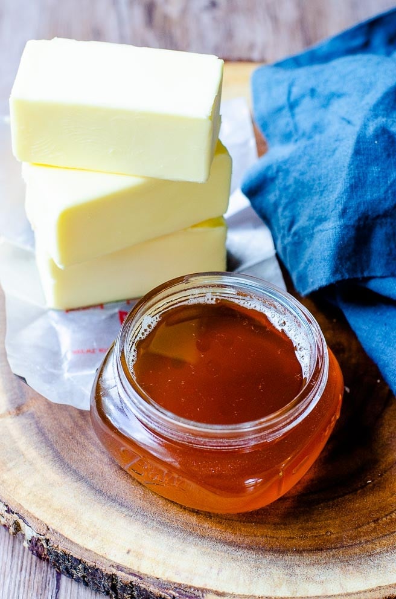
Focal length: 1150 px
The camera sees the jar rim at a depth of 40 centimeters.
Straight-line distance, the jar rim @ (x=208, y=429) to the stick of butter @ (x=116, y=109): 13 centimeters.
From the point at (x=249, y=250) to the glass jar @ (x=217, y=446) it is 15 centimeters.
